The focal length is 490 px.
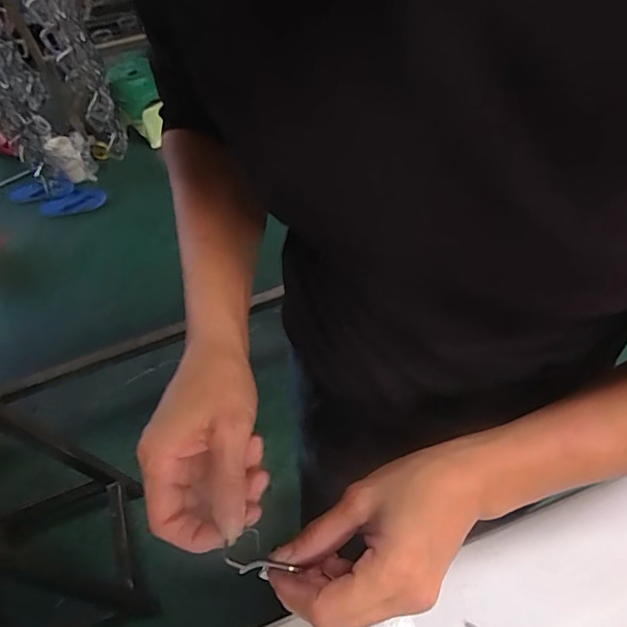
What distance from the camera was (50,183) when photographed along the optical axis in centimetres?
201.0

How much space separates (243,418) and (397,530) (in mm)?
99

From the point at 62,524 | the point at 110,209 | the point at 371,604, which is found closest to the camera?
the point at 371,604

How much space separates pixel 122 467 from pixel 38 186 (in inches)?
51.31

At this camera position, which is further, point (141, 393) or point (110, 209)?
point (110, 209)

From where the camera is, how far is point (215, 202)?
1.139 feet

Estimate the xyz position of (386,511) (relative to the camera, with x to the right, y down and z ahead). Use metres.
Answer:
(0.037, 0.100, 0.243)

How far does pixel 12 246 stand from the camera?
1.870 metres

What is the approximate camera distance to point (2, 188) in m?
2.080

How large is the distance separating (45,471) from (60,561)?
0.252 metres

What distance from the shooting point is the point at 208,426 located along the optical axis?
26.9 centimetres

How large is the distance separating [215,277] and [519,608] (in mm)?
330

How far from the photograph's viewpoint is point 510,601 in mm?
360

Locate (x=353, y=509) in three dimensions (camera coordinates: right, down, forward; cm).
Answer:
(2.1, 10.3, 25.6)

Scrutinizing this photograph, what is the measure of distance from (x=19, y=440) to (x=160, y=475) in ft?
4.017

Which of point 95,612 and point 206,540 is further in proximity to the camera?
point 95,612

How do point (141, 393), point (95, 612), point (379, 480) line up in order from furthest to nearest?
point (141, 393) > point (95, 612) > point (379, 480)

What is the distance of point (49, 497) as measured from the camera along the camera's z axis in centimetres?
121.7

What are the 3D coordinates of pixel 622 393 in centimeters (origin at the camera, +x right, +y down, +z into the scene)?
(16.9, 4.4, 26.0)

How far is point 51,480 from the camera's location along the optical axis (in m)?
1.274

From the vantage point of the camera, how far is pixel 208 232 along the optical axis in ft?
1.084

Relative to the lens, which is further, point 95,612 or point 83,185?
point 83,185

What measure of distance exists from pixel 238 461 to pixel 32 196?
6.888 ft
